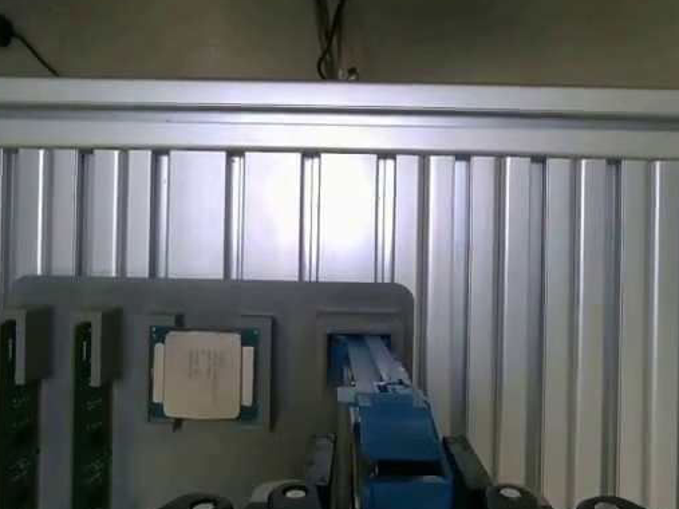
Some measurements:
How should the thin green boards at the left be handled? Hold them gently by their edges and avoid touching the contacts or components.
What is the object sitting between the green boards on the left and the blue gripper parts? It is a computer processor with a silver metal lid.
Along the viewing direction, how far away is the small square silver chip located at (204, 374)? 252mm
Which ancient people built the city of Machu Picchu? The Inca built Machu Picchu.
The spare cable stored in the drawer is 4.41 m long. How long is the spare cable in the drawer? The spare cable is 4.41 m long.
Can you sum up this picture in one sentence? A blue-fingered gripper reaches over a grey holder carrying a processor chip and green circuit boards, all on a ribbed metal surface.
